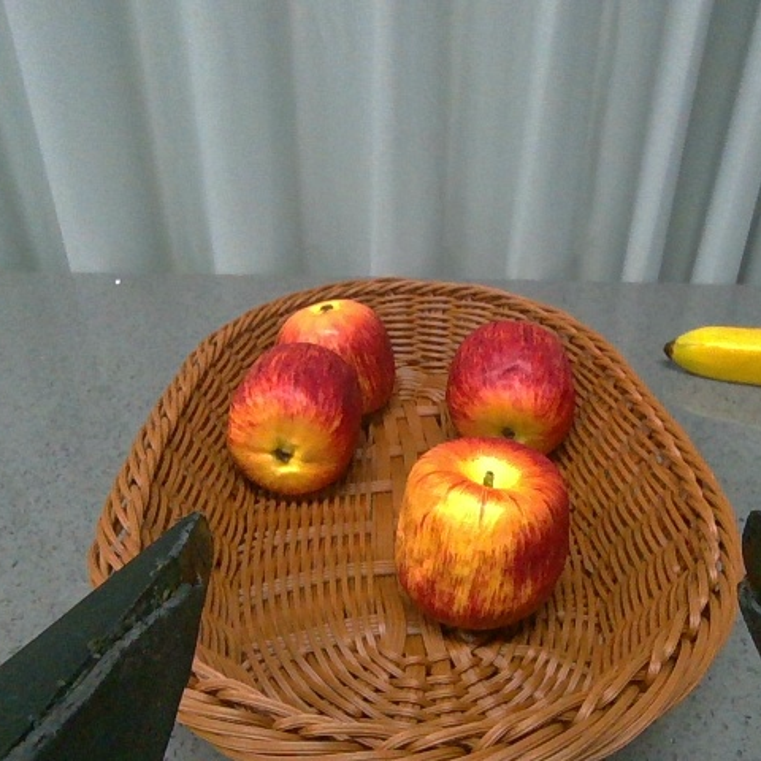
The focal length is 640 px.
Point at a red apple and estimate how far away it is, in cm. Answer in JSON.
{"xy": [511, 373], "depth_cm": 31.7}
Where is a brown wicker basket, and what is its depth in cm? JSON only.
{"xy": [317, 665], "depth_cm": 23.9}
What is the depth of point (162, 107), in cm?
60.5
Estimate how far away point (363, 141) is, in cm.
59.2
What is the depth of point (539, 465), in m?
0.24
